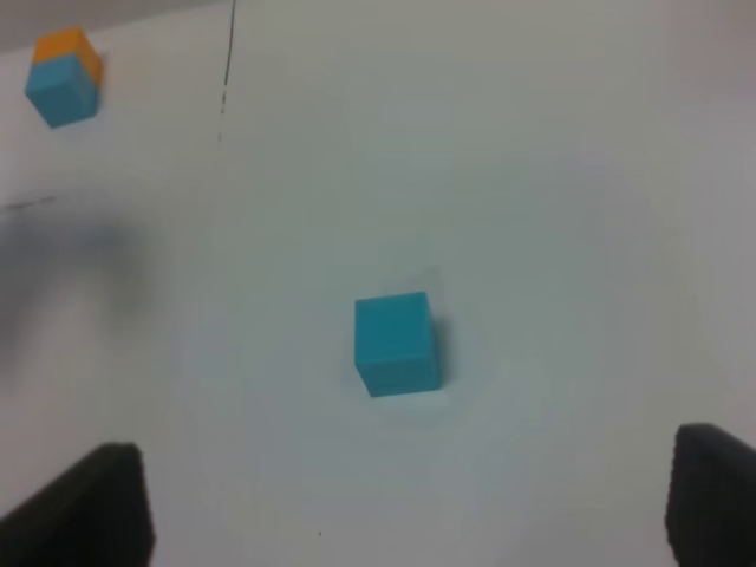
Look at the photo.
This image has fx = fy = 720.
If the two objects were slid sideways until they lined up along the camera's line of sight, which would be blocked from view, the template located at (62,77) or the cyan cube located at (397,343)? -> the template
To move the view from the cyan cube located at (397,343) over to the template located at (62,77), should the camera pan left or right? -> left
To drag the template located at (62,77) away from the cyan cube located at (397,343), should I pull it rightward in the picture? -> no
If this photo were rotated 180 degrees, which would then sit nearer the top edge, the template located at (62,77) or the cyan cube located at (397,343)? -> the cyan cube
